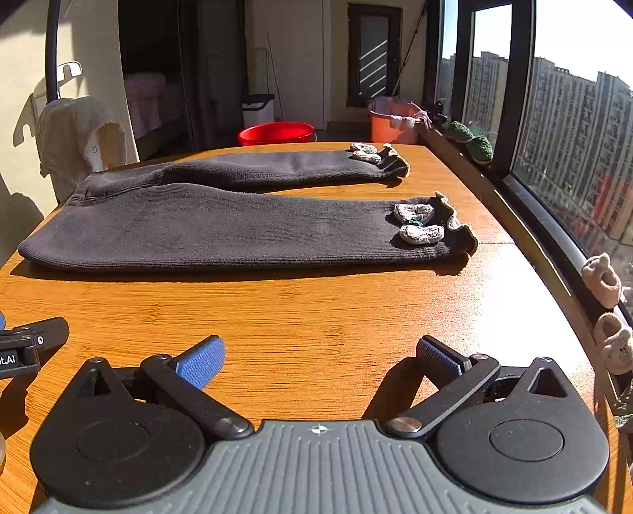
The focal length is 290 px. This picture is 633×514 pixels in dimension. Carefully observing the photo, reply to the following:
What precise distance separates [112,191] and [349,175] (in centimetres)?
28.9

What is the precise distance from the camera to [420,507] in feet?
0.110

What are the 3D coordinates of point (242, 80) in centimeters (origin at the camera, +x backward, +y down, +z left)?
(-192.1, -148.2, 61.4)

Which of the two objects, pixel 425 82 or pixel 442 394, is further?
pixel 425 82

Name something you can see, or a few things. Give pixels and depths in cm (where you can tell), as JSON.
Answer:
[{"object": "window ledge", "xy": [526, 237]}, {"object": "wooden table", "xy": [317, 308], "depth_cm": 17.4}]

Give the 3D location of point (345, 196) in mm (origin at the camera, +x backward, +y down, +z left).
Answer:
(-286, -71, -25)

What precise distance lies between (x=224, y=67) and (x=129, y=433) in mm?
2285

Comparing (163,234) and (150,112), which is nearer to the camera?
(163,234)

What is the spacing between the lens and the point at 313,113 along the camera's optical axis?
2.166 metres

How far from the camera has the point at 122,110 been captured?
72.0 cm

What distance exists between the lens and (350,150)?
36.4 cm

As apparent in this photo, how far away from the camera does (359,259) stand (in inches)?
7.92

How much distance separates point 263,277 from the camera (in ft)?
0.644

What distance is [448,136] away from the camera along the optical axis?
1.499m

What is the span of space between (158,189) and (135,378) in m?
0.259

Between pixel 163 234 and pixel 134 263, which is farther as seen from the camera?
pixel 163 234

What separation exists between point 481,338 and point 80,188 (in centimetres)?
48.3

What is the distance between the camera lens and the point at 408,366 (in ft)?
0.470
